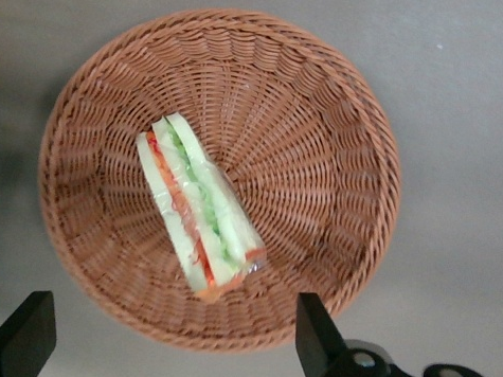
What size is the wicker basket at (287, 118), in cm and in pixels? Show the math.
Real size ≈ 28.9 cm
Opposite edges: (40, 180), (398, 180)
Size in the image = 398 - 40 = 358 px
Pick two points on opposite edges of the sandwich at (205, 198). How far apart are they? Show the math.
Real size ≈ 5.7 cm
Opposite edges: (165, 223), (229, 185)
Size in the image = √((229 - 165)² + (223 - 185)²) = 74 px
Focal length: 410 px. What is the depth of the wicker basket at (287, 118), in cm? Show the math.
Depth = focal length × real size / size in the image = 410 × 28.9 / 358 = 33.1 cm
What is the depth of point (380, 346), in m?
0.419
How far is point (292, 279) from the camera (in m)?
0.382
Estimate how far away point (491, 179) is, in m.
0.367
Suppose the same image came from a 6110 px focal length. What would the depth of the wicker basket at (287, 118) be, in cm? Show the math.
Depth = focal length × real size / size in the image = 6110 × 28.9 / 358 = 493.2 cm
